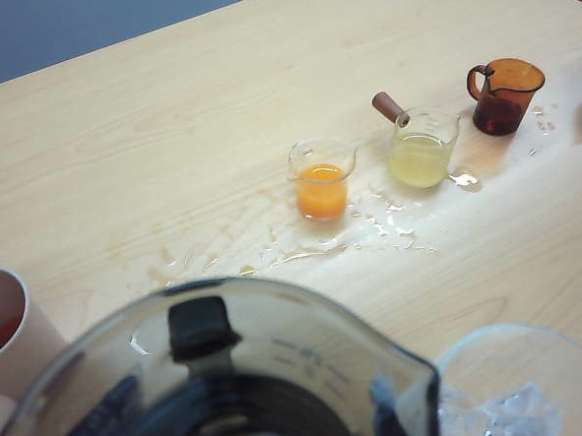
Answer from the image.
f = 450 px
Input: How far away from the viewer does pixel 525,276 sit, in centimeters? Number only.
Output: 39.0
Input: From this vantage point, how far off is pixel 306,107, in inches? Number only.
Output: 21.3
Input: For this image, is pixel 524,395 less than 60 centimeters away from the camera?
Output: Yes
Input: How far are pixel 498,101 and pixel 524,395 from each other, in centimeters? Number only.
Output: 28.9
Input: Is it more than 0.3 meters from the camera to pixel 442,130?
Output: Yes
